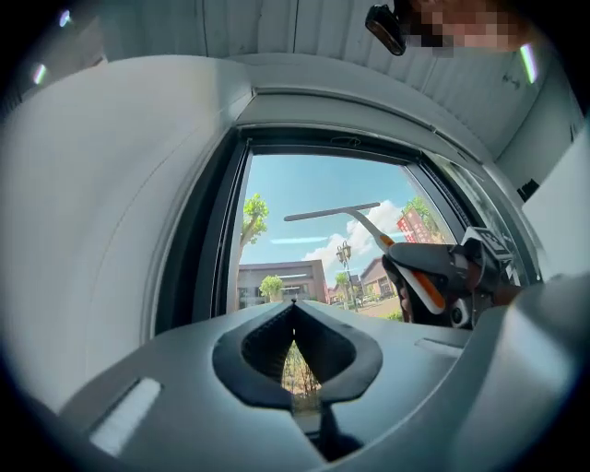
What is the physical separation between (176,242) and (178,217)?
0.045 m

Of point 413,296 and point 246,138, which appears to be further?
point 246,138

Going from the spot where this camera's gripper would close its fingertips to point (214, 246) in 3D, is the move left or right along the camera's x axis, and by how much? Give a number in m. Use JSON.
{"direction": "left", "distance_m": 0.135}

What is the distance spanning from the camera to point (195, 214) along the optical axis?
0.206 meters

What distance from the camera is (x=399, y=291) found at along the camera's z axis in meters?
0.154

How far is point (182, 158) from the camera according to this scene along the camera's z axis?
185 mm

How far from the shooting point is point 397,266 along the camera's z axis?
0.145 m

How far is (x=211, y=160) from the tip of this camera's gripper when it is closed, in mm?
344

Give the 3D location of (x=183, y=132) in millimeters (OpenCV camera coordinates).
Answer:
(-196, -178, 176)

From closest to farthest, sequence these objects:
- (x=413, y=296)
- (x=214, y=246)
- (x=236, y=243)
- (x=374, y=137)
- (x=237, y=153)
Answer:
(x=413, y=296) → (x=214, y=246) → (x=236, y=243) → (x=237, y=153) → (x=374, y=137)

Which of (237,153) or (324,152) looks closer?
(237,153)

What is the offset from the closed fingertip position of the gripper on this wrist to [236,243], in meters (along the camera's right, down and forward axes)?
(-0.119, -0.031, 0.144)

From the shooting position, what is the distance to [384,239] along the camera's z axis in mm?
176

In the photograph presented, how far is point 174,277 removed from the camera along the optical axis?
0.147 meters

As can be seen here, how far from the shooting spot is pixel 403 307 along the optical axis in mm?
144

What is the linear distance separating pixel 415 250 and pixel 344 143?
1.528 feet

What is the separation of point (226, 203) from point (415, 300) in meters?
0.332

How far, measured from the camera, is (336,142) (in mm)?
440

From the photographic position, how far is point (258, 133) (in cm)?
40.4

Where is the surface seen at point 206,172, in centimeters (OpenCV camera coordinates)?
(-18.7, -12.7, 25.7)

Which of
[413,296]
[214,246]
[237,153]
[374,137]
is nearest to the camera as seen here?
[413,296]

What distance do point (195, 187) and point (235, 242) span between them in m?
0.134

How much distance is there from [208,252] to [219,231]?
0.040 meters

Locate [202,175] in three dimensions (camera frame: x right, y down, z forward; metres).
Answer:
(-0.192, -0.118, 0.248)

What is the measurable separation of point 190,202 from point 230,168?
0.481ft

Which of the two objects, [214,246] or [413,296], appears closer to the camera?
[413,296]
